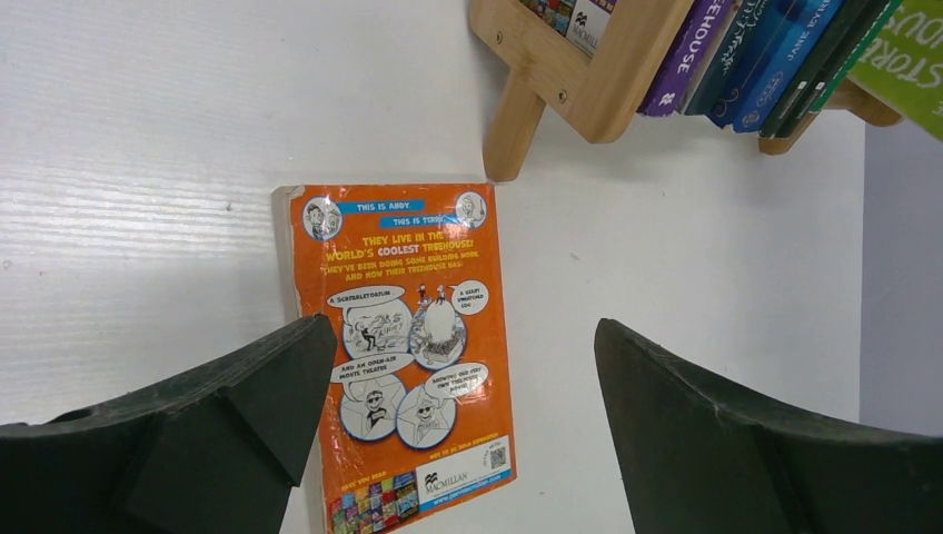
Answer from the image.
If this photo were printed on clear film and viewed from the front, would the purple paperback near x=695, y=36 be on the right or left of the green book near x=840, y=61?
A) left
B) right
Answer: A
If the purple paperback near x=695, y=36 slid steadily rightward across the picture while the orange book near x=387, y=247 stayed put, would their side-to-side gap shrink at first?
A) no
B) yes
Answer: A
If the photo is rotated 90 degrees clockwise, which ends up farther right: the orange book near x=387, y=247 or the green book near x=840, y=61?
A) the orange book
B) the green book
Answer: B
From the camera's angle, does the orange book near x=387, y=247 head right if it's pushed away from the green book near x=840, y=61?
A) no
B) yes
Answer: A
